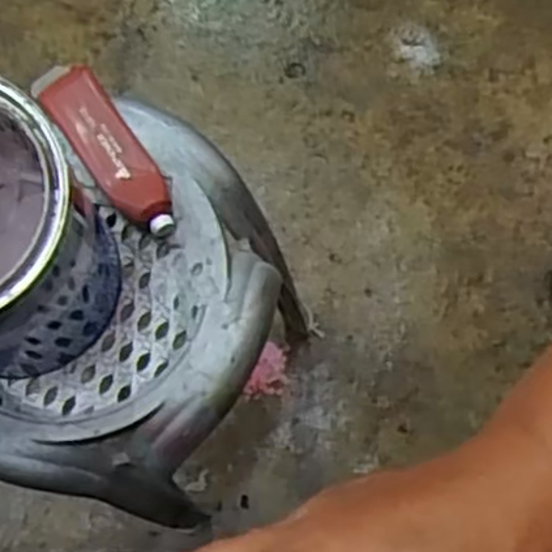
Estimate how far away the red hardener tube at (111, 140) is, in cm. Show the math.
Endpoints: (50, 69), (169, 233)
Actual size: about 16.7 cm
Size in pixels = sqrt((169 - 50)^2 + (233 - 69)^2) = 203 px
Focal length: about 890 px
Depth = focal length * actual size / size in pixels = 890 * 16.7 / 203 = 73.2 cm
